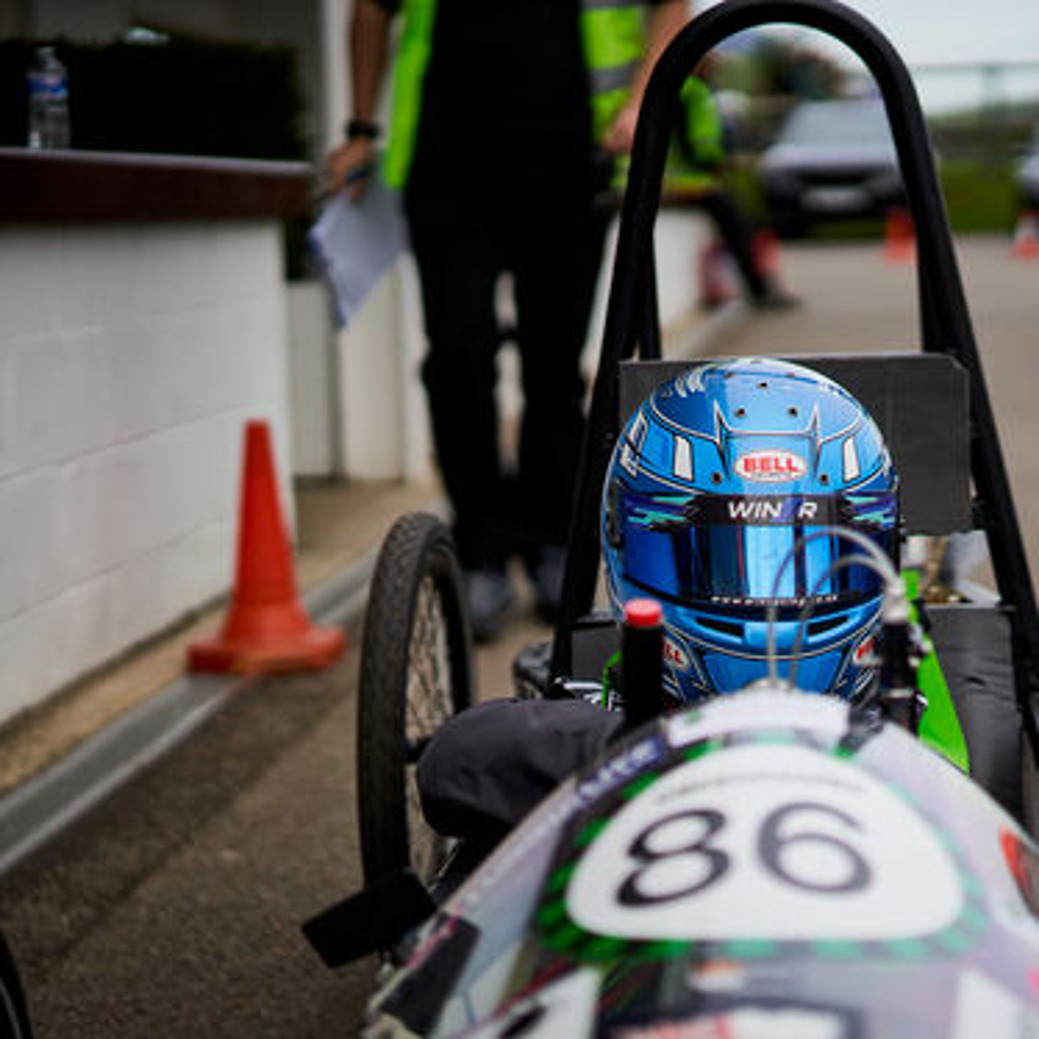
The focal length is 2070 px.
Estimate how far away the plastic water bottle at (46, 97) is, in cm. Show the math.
Edges: (48, 45), (48, 150)
True size ≈ 30.2 cm
Size in the image = 150 − 45 = 105 px
Distance from the camera = focal length × true size / size in the image = 2070 × 30.2 / 105 = 595.4 cm
